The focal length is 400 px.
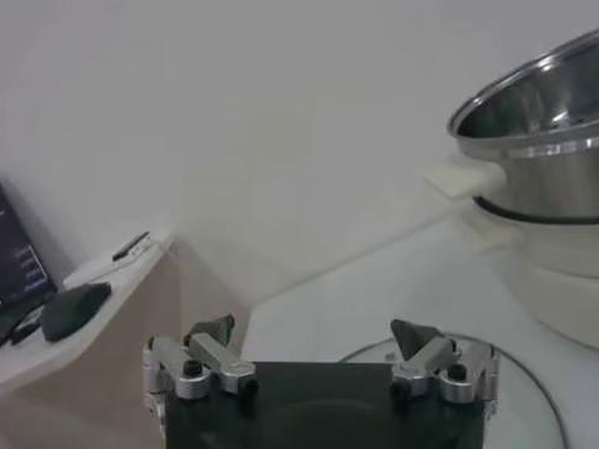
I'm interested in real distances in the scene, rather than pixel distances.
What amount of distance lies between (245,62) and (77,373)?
0.747 m

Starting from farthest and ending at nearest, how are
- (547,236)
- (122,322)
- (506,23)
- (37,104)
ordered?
1. (122,322)
2. (37,104)
3. (506,23)
4. (547,236)

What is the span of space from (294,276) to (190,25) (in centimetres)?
46.3

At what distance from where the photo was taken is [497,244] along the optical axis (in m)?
0.355

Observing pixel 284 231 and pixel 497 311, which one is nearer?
pixel 497 311

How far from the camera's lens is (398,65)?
629mm

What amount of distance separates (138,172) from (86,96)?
0.149 m

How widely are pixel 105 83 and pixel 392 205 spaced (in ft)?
1.731

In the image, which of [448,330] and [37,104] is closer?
[448,330]

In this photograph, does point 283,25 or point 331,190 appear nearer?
point 283,25

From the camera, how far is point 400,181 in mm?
693

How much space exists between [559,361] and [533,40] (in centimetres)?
48.2

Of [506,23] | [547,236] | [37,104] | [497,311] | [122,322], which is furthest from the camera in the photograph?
[122,322]

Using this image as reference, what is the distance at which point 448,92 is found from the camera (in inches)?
25.16

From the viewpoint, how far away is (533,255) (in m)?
0.352

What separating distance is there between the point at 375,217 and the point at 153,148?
408mm

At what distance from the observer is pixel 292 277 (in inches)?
30.23

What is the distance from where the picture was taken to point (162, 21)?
0.626 m

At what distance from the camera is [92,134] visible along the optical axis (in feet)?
2.276

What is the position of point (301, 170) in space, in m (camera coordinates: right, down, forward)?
(0.004, -0.093, 0.696)

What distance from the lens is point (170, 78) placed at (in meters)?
0.655

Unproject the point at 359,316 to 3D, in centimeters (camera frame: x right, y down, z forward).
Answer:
(8.7, 13.5, 58.7)

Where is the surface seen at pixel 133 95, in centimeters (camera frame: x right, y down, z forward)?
(-27.8, -21.4, 66.7)
